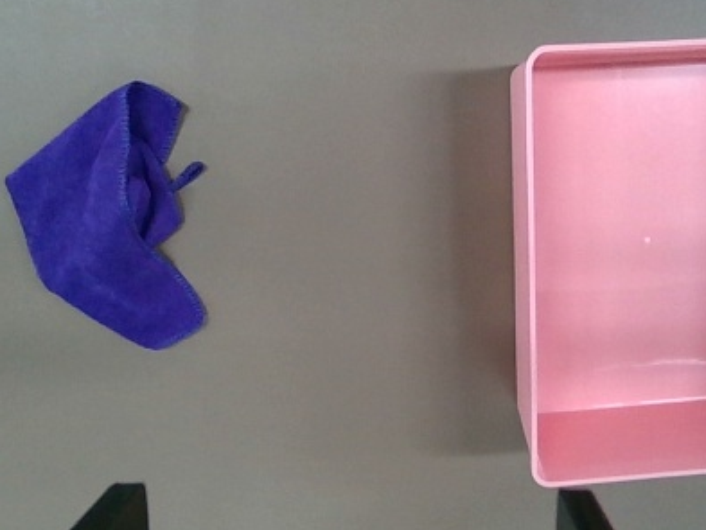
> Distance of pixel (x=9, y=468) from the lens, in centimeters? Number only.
63.8
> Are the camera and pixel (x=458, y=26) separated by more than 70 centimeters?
no
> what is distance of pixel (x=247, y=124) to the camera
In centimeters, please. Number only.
55.7
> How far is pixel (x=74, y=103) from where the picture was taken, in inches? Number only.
21.9
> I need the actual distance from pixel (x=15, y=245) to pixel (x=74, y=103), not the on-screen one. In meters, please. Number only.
0.128
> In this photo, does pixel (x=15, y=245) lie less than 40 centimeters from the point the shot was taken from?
no
